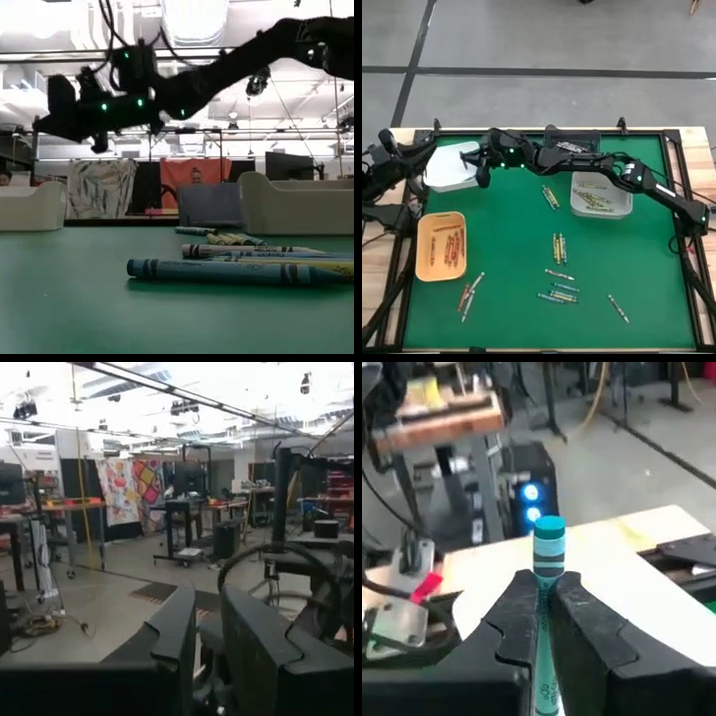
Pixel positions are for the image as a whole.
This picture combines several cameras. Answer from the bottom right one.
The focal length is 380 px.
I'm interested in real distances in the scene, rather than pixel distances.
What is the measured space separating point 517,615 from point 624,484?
8.628 feet

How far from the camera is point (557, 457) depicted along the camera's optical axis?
3.32 meters

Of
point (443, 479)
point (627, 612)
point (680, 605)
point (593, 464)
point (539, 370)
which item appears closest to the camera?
point (680, 605)

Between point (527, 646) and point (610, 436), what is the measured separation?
3.80 meters

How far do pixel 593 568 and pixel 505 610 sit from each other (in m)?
0.23

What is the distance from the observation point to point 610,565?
0.29 meters

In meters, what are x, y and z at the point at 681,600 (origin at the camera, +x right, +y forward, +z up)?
(0.087, 0.239, -0.038)

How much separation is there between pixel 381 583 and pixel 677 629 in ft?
1.06

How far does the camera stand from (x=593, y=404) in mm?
4303

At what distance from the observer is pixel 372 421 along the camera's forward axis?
1.347ft

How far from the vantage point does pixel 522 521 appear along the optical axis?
1.82 meters

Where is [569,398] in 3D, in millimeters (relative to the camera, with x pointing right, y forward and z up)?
(342, 4347, 1614)

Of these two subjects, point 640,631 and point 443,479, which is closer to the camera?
point 640,631

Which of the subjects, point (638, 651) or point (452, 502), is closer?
point (638, 651)

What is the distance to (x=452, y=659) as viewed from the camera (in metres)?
0.06

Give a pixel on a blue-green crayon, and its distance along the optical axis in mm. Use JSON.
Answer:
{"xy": [547, 574], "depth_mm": 100}

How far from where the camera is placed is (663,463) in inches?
112.74

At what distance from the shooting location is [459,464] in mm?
2887
